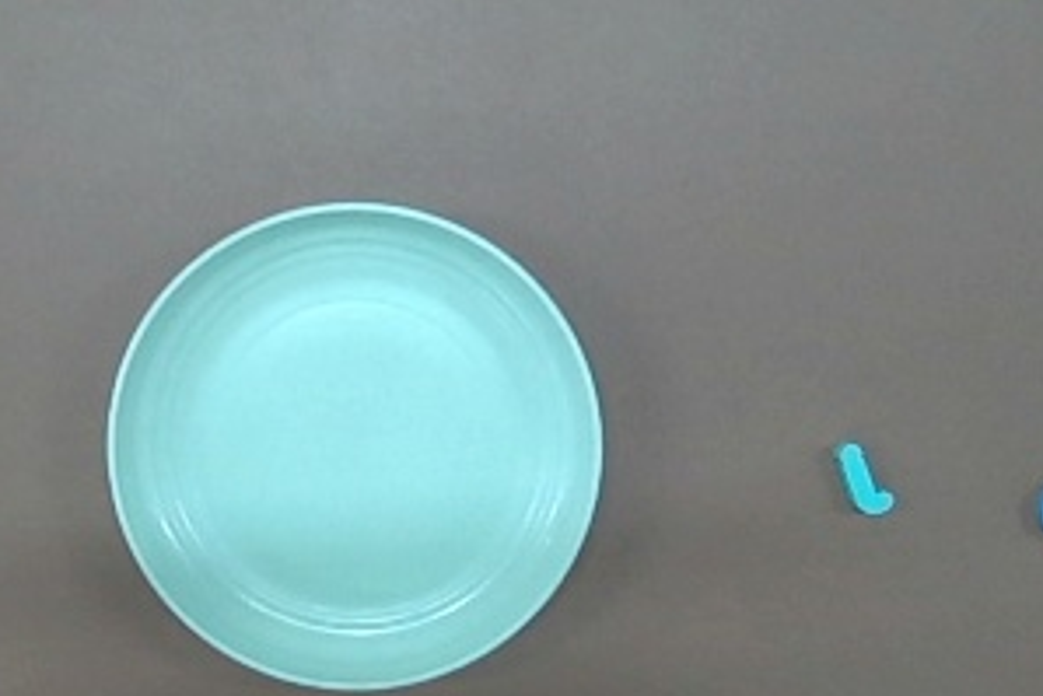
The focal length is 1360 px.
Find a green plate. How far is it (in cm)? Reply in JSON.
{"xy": [358, 417], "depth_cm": 56.2}
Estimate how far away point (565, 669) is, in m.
0.583
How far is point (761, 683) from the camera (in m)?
0.583
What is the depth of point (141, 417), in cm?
55.1
